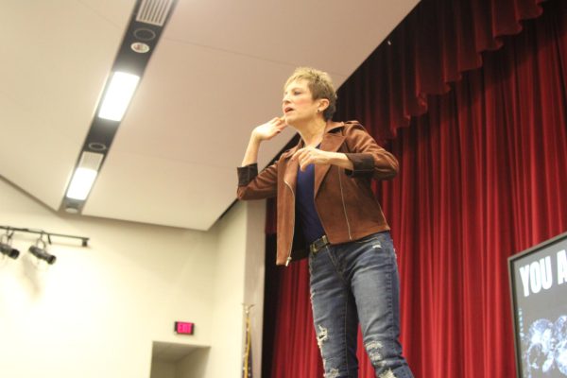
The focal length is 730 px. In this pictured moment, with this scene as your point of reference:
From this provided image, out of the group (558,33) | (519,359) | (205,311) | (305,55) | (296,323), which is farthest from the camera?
(205,311)

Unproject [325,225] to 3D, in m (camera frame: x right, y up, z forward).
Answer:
(0.11, -0.10, 1.95)

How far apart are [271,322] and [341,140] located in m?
4.42

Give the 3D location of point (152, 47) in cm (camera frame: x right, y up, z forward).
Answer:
(-73, 78, 404)

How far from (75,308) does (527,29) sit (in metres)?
4.44

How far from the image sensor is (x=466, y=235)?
3.78 metres

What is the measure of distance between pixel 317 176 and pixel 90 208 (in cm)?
474

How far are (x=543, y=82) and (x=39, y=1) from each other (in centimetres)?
257

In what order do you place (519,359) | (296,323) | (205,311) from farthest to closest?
(205,311) > (296,323) > (519,359)

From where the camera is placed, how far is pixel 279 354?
585cm

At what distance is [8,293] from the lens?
20.0ft

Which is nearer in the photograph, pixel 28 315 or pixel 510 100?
pixel 510 100

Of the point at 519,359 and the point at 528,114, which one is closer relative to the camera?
the point at 519,359

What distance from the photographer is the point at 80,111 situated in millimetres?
4805

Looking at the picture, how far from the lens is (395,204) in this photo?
4.50m

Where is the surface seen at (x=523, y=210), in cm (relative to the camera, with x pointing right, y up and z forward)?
(114, -10, 346)

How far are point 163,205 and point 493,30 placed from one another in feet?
11.8

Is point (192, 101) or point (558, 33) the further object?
point (192, 101)

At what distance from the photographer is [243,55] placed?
13.3 feet

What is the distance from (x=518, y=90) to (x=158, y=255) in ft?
13.3

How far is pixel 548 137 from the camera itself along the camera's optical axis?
10.9ft

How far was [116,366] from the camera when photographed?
6.27 metres

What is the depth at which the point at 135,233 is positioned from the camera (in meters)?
6.74
